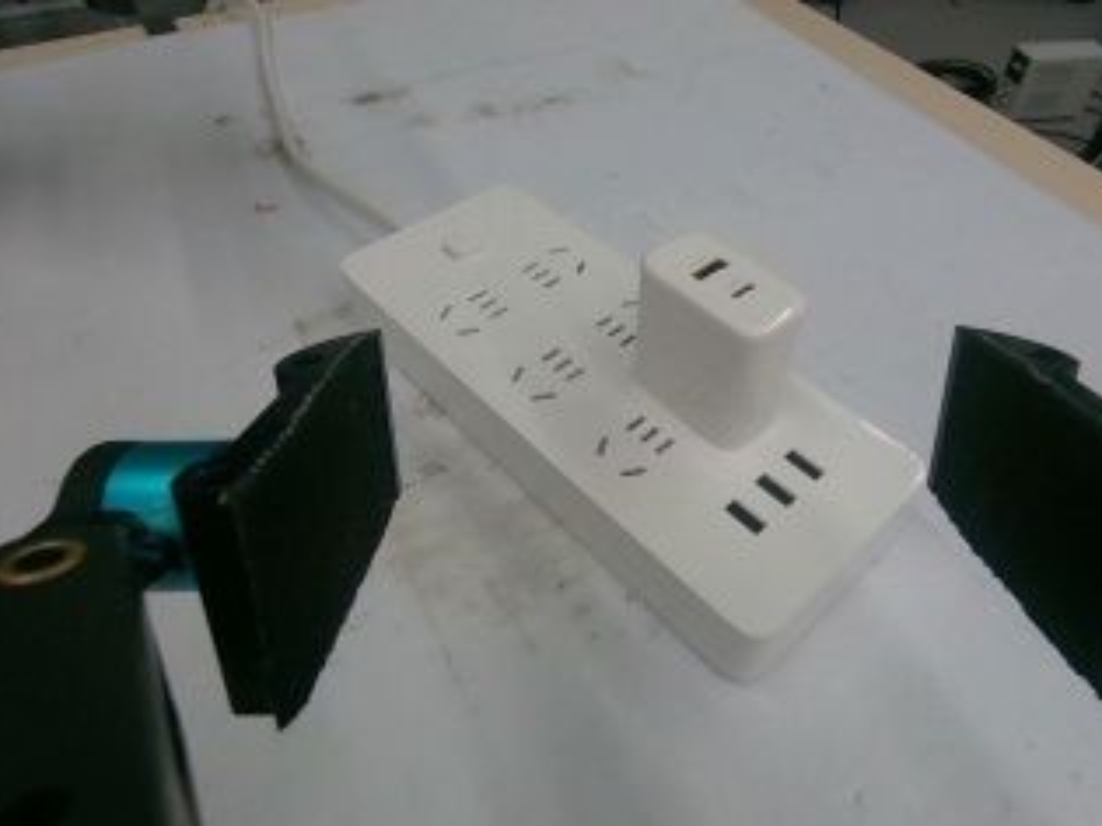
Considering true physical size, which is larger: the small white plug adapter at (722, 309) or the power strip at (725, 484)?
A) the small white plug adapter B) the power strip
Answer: B) the power strip
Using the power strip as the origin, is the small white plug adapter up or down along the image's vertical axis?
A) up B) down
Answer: A) up
